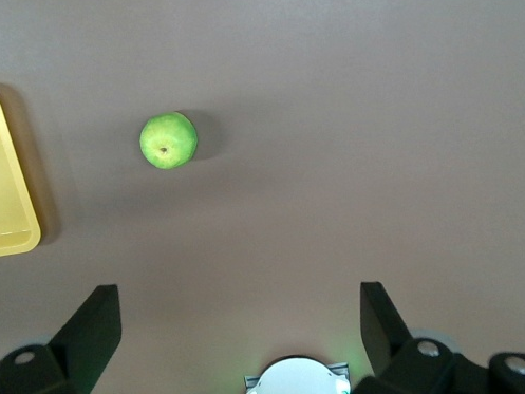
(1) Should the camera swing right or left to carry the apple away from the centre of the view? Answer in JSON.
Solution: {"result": "right"}
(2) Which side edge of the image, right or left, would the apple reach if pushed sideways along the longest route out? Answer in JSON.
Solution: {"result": "right"}
